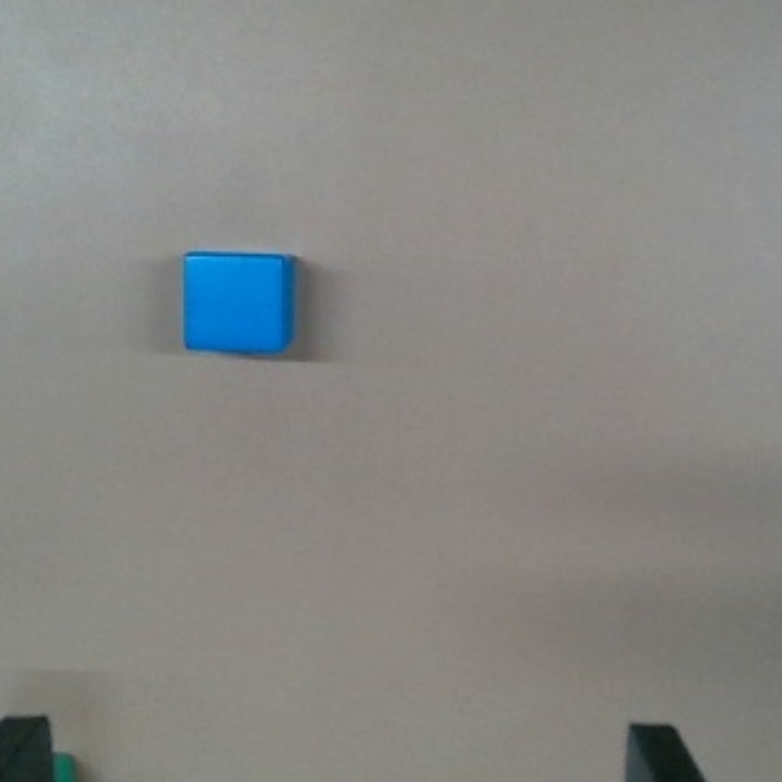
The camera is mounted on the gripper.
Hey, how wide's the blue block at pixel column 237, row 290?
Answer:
Roughly 2.1 in
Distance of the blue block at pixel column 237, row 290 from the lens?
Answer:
Roughly 18.6 in
